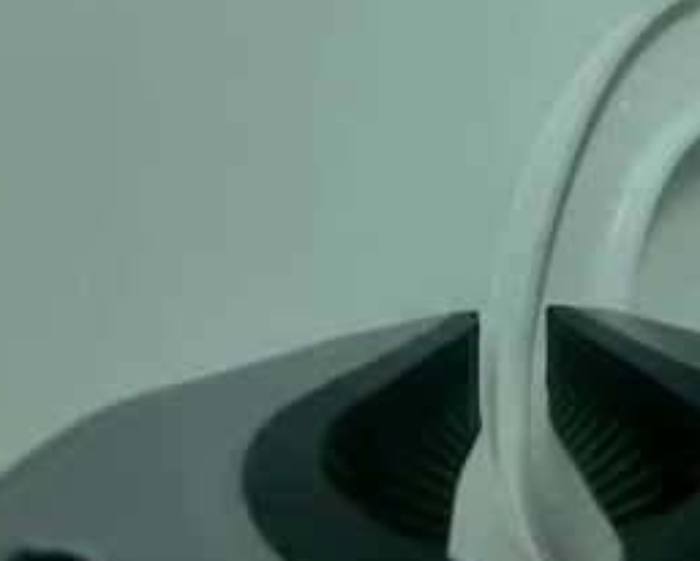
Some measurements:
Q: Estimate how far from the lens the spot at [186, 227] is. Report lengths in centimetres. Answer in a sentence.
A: The camera is separated from the spot at [186, 227] by 34.8 centimetres.
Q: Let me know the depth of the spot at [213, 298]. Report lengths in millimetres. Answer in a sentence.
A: The spot at [213, 298] sits 375 millimetres from the camera.
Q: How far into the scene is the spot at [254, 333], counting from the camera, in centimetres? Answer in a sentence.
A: The distance between the lens and the spot at [254, 333] is 39.7 centimetres.
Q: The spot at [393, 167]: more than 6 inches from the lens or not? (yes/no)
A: Yes.
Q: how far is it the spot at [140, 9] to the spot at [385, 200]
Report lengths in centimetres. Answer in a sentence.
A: Measured in 3D, the distance from the spot at [140, 9] to the spot at [385, 200] is 26.7 centimetres.
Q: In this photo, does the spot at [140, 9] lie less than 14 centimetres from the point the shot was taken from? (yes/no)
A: No.
